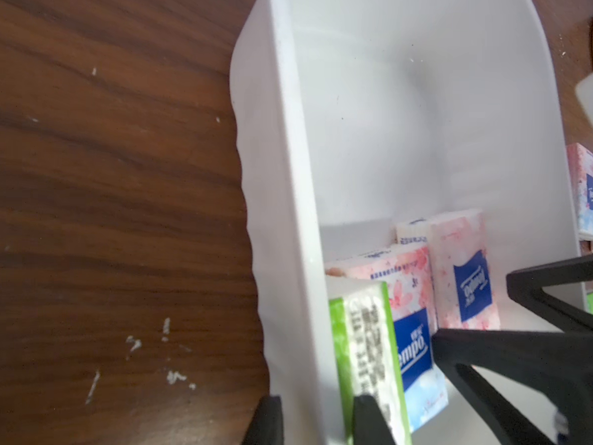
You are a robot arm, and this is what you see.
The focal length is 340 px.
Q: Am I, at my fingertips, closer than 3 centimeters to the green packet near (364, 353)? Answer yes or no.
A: yes
